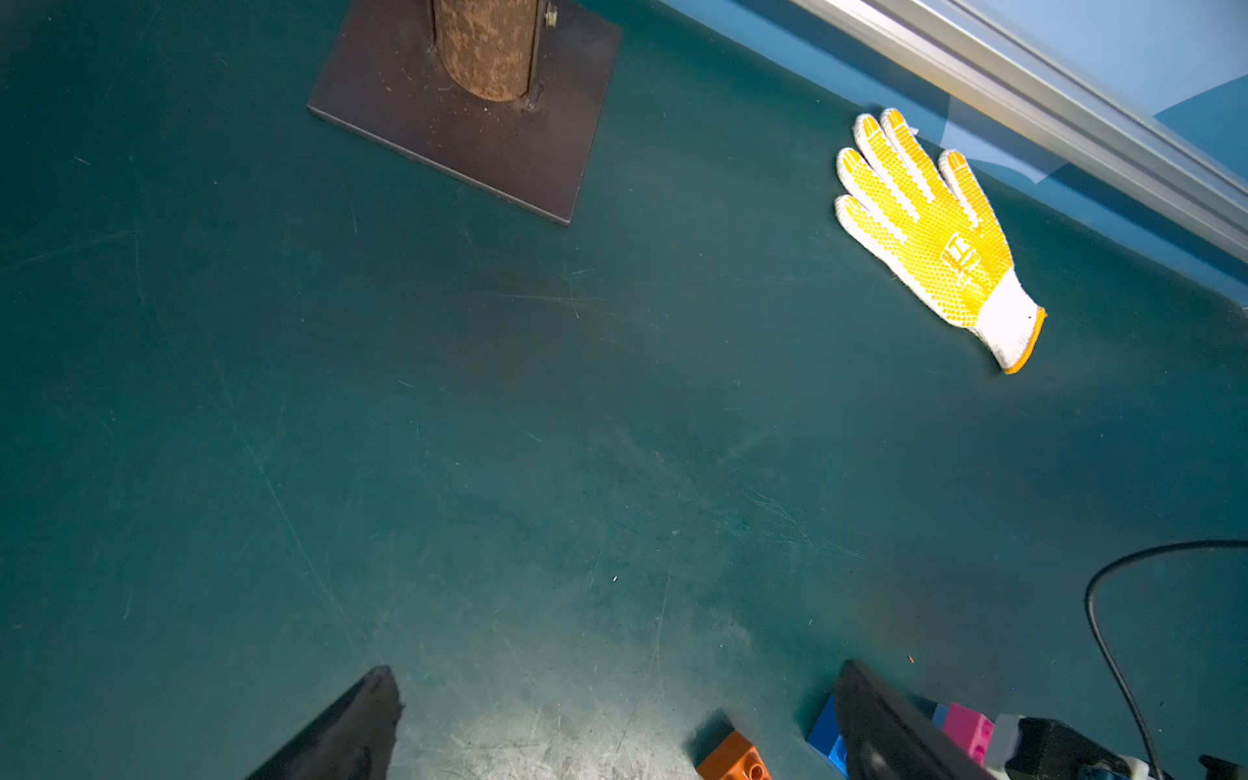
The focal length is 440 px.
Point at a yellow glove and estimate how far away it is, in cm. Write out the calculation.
Position in the image: (925, 223)
Opposite edges: (861, 153), (1042, 320)
Apparent span = sqrt((1042 - 861)^2 + (320 - 153)^2) = 246 px
True span ≈ 20.2 cm
Distance = focal length * true span / apparent span = 440 * 20.2 / 246 = 36.1 cm
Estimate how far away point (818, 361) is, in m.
0.310
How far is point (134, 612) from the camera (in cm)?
18.3
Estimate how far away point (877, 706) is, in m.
0.076
